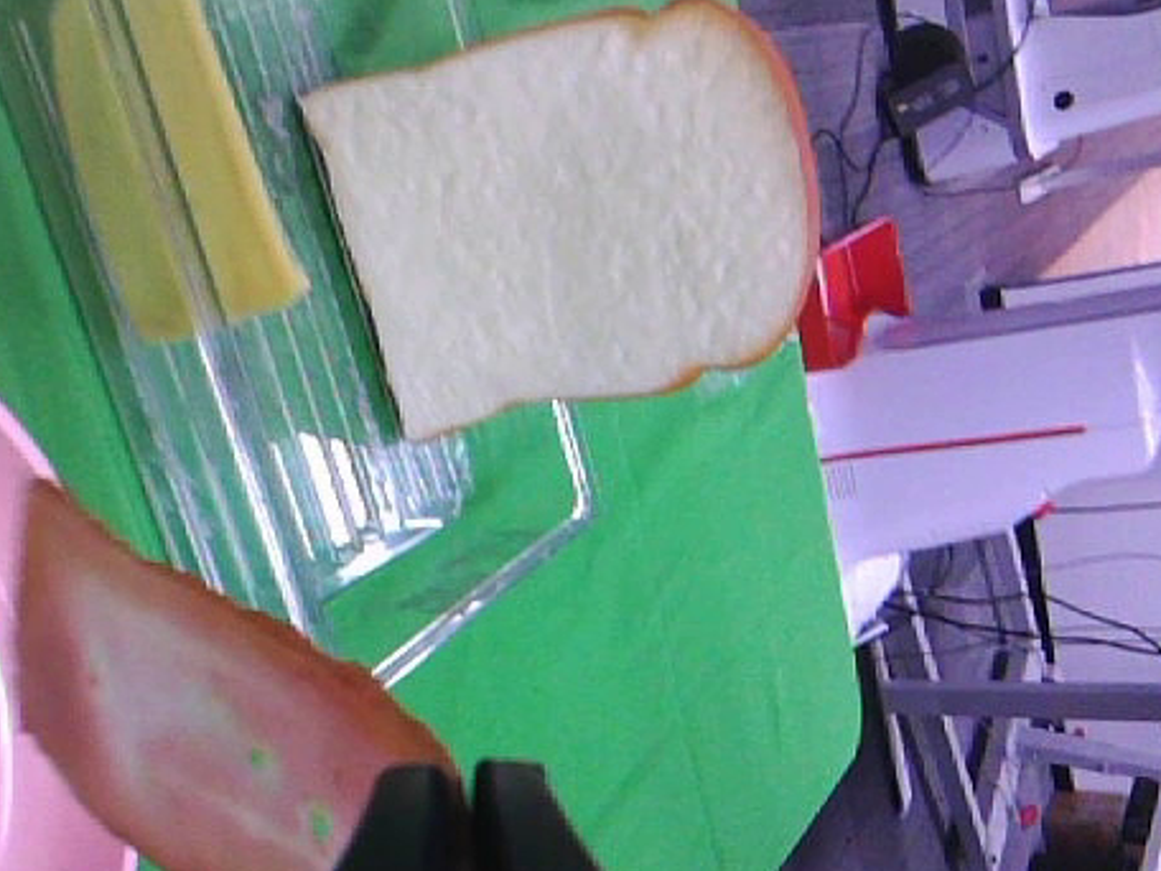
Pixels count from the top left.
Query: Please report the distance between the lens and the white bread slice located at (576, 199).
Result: approximately 0.338m
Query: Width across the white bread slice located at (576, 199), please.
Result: approximately 0.132m
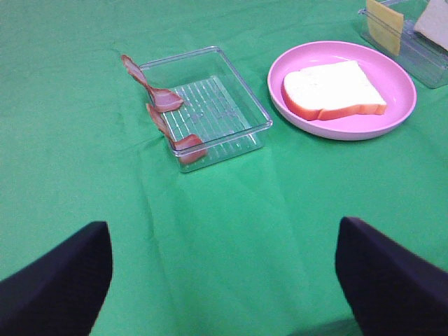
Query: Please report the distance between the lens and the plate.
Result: approximately 0.533m
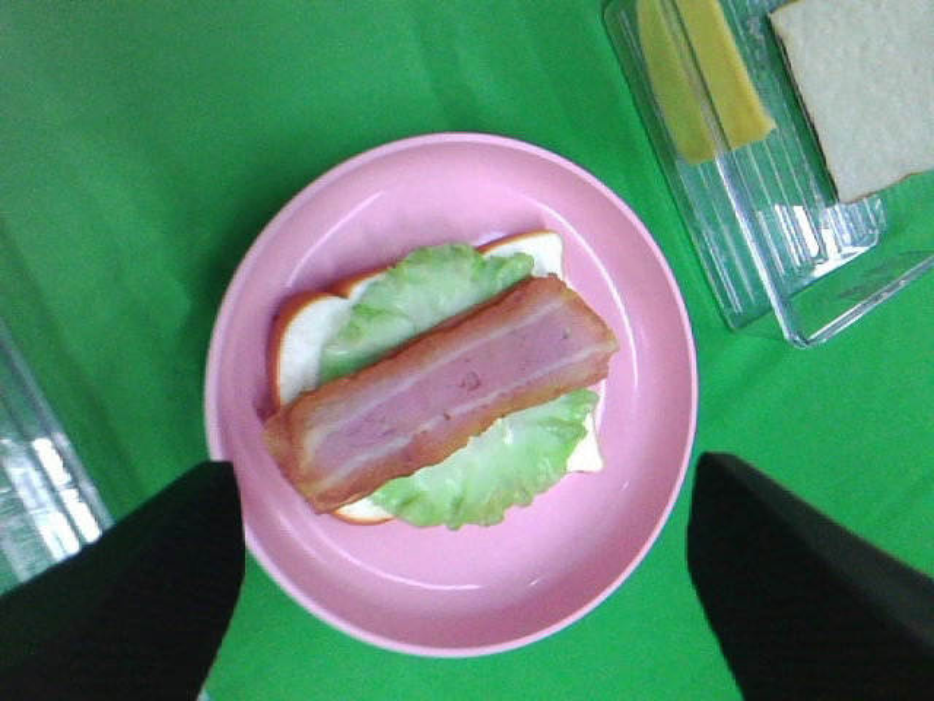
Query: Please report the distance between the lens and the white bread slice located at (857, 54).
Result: approximately 0.354m
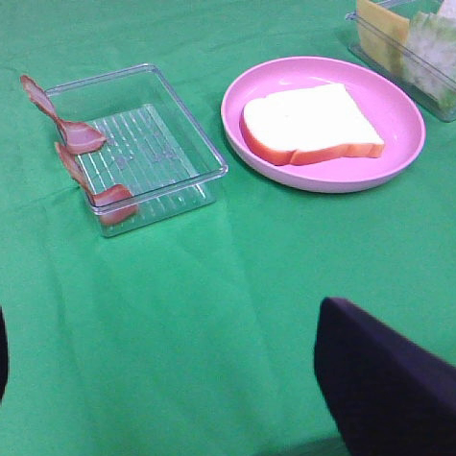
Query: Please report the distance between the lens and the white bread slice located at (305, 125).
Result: approximately 0.505m
